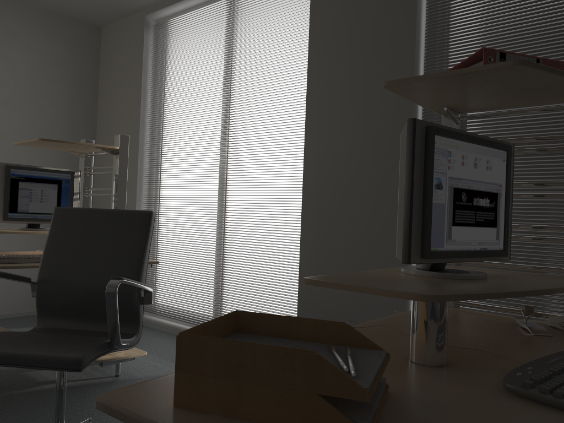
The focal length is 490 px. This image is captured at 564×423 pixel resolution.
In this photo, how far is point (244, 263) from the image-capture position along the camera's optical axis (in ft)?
13.0

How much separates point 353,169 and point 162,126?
236cm

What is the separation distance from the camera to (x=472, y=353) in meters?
1.17

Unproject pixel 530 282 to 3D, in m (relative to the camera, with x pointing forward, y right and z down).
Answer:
(1.35, 0.69, 0.20)

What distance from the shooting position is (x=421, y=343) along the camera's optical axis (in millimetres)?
1057

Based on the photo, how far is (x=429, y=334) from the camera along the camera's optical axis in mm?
1050

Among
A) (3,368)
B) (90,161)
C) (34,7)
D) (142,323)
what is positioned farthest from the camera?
(34,7)

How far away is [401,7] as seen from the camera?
9.68ft

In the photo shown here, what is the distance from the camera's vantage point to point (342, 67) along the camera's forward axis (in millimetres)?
3213

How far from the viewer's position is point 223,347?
746 mm

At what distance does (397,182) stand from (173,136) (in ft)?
7.76

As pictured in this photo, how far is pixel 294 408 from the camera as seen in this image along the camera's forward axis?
71 centimetres

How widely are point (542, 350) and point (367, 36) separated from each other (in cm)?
238

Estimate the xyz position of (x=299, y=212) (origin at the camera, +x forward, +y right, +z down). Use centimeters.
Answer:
(347, 13, 1)

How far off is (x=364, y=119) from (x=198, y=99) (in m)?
1.78

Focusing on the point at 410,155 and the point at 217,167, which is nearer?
the point at 410,155

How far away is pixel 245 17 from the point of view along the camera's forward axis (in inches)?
161

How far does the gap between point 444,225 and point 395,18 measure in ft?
6.79

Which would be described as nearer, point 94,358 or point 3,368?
point 94,358

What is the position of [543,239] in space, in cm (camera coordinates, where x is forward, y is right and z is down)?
(166, 89, 10)

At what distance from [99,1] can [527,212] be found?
4.11 metres

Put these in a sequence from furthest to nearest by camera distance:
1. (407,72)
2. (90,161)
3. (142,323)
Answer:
(90,161) → (407,72) → (142,323)

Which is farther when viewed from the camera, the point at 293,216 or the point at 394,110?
the point at 293,216
